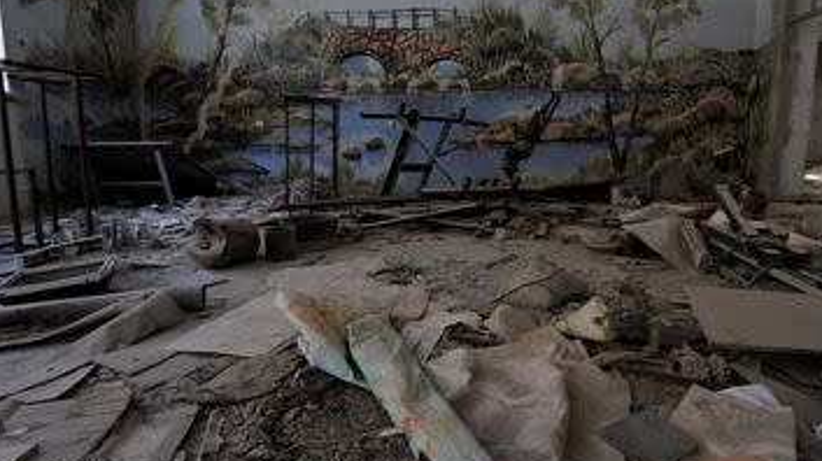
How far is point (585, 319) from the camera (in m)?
2.27
